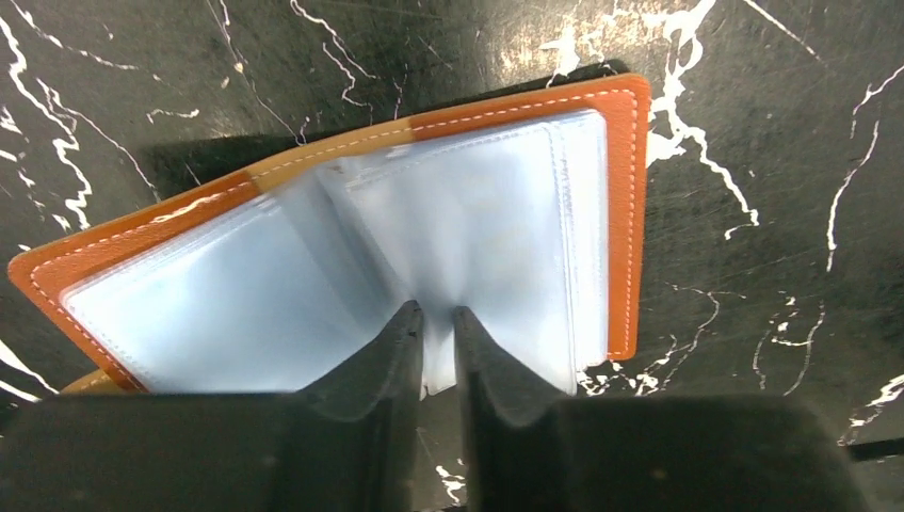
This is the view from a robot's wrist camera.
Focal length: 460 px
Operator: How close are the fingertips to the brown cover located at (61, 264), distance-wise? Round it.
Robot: 0.10 meters
